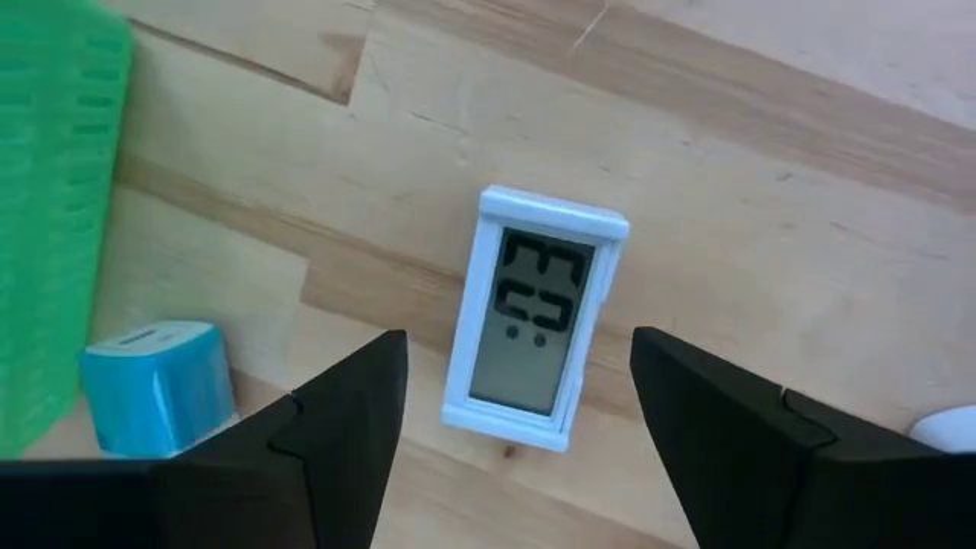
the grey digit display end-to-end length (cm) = 4.5
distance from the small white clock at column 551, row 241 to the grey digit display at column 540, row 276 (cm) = 0.9
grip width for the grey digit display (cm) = 2.1
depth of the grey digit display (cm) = 12.0
